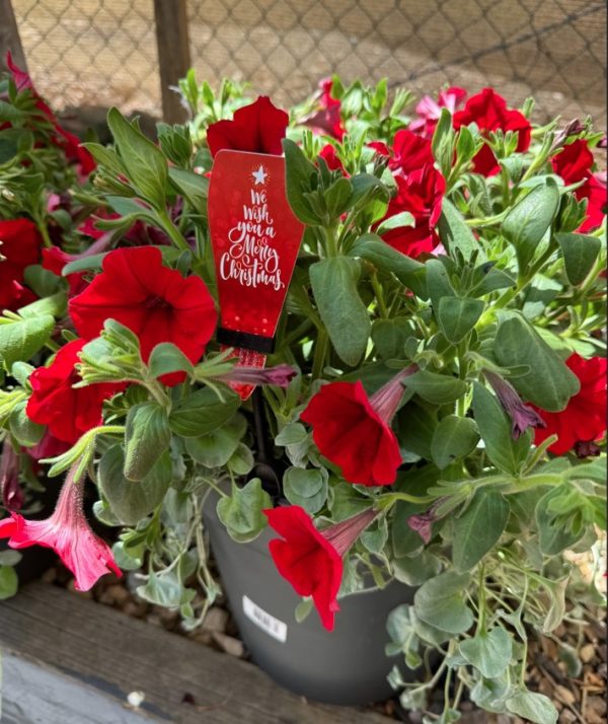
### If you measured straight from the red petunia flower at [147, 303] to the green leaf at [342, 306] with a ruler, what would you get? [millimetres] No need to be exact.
about 96 millimeters

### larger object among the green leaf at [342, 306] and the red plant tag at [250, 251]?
the red plant tag

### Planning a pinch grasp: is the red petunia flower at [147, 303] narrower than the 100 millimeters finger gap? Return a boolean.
true

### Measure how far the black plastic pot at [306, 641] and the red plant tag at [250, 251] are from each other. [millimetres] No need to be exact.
about 262 millimeters

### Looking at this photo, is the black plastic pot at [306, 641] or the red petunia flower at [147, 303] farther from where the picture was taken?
the black plastic pot

